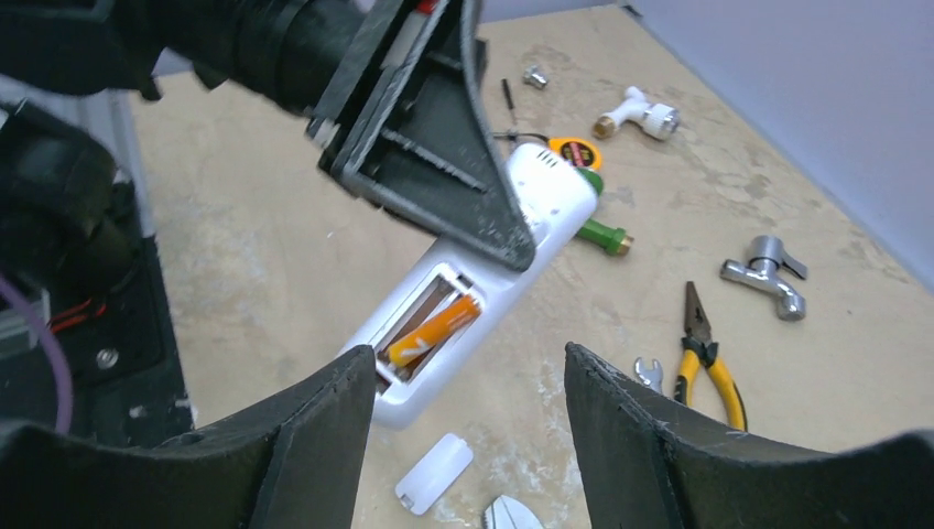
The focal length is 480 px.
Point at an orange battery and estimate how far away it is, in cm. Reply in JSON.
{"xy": [462, 313], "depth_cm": 19.9}
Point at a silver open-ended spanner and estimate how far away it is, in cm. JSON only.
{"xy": [643, 369], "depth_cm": 41.4}
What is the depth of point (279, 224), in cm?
45.3
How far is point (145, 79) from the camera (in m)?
0.220
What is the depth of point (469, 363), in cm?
40.1
